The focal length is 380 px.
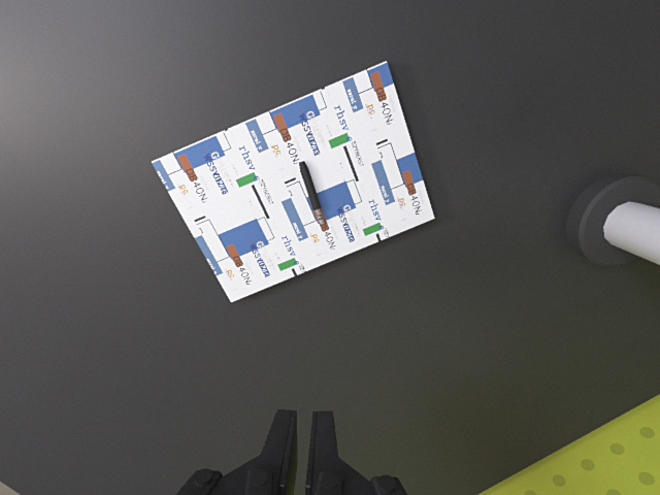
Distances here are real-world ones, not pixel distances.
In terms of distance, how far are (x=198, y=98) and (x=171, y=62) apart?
0.101 feet

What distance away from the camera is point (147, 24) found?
0.281 metres

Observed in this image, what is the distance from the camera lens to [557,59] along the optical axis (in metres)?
0.321

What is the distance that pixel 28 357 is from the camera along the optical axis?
361 millimetres

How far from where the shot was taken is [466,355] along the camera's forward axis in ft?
1.369

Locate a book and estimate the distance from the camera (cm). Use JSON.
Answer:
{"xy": [268, 195], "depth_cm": 31.9}

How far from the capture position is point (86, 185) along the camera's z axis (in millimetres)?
314

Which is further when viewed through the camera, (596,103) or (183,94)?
(596,103)

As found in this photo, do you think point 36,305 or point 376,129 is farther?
point 36,305

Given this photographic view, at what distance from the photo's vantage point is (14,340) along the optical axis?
1.160 ft

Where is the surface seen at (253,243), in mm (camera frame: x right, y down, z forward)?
(-67, -3, 332)

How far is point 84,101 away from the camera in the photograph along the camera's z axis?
11.54 inches

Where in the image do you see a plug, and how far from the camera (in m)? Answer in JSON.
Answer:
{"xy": [310, 189], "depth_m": 0.313}

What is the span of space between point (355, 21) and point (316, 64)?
0.044 metres

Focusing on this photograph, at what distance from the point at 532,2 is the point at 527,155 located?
12.2 cm

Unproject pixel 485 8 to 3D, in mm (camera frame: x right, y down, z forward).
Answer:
(124, -191, 302)

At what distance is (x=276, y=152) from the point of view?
30.7cm

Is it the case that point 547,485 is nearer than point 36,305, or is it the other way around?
point 36,305

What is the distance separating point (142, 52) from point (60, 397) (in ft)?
1.110
